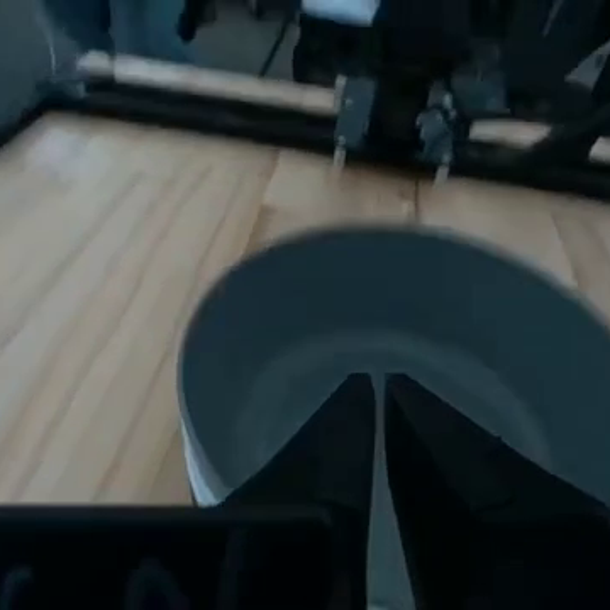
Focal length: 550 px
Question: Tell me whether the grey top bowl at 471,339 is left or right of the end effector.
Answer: right

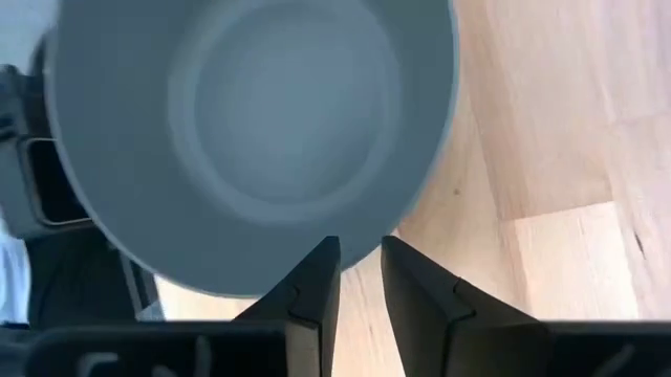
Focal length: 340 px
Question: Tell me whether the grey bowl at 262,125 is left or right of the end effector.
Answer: left

